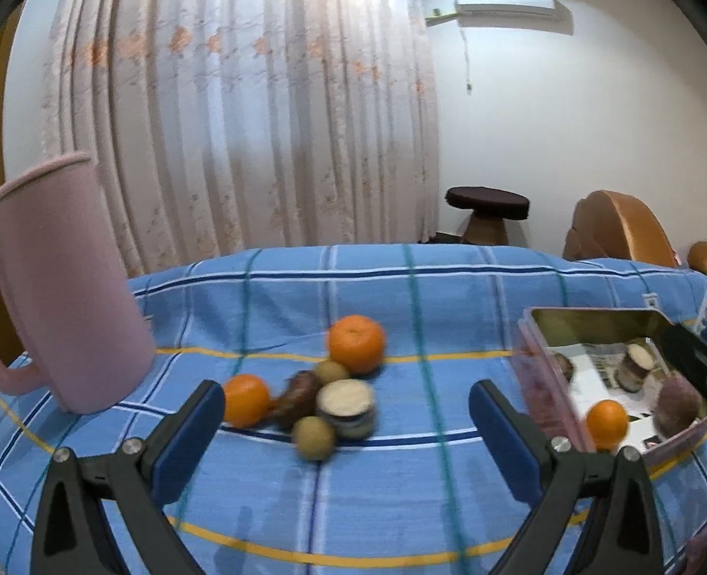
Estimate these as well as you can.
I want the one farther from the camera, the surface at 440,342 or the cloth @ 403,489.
surface at 440,342
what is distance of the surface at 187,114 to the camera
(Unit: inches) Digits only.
26.8
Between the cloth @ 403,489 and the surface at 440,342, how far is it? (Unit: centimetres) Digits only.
13.4
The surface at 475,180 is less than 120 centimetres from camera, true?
Nope.
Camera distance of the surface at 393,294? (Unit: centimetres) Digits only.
25.7
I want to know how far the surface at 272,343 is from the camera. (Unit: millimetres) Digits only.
252
